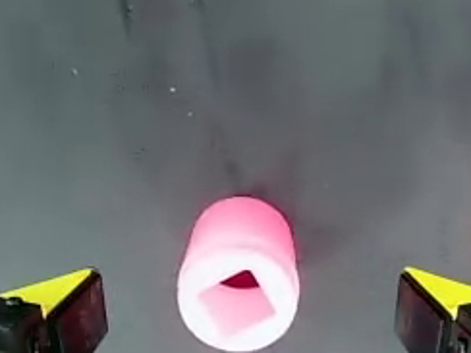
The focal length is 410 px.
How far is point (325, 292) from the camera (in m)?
0.161
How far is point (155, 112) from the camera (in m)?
0.156
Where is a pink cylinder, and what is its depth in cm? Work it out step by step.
Pixel: (238, 282)
Edges: (180, 274), (298, 274)
Size in pixels = 298 - 180 = 118 px
Actual size ~ 3.3 cm
Distance from the camera = focal length * actual size / size in pixels = 410 * 3.3 / 118 = 11.5 cm
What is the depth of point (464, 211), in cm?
15.9
